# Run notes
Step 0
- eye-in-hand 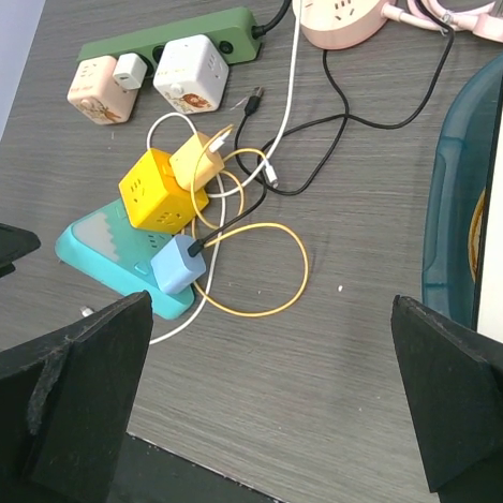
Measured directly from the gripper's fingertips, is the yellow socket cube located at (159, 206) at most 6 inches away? no
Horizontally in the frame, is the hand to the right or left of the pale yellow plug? right
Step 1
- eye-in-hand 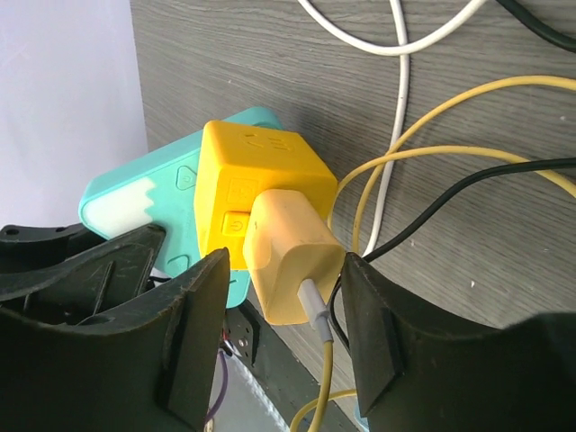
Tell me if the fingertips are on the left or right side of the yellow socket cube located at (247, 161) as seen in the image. right
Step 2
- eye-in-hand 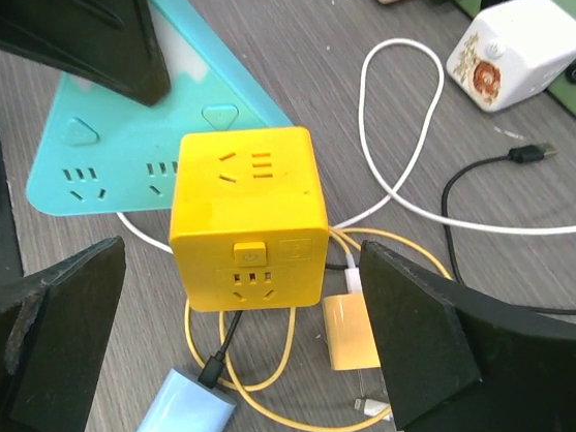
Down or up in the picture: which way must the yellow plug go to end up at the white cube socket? up
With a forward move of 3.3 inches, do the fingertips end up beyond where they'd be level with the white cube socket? no
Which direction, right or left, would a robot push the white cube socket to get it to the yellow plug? left
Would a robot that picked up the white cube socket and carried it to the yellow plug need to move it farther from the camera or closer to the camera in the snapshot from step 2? closer
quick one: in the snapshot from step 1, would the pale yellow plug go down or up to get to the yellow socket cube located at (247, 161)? up
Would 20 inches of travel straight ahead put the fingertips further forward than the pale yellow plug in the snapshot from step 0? yes
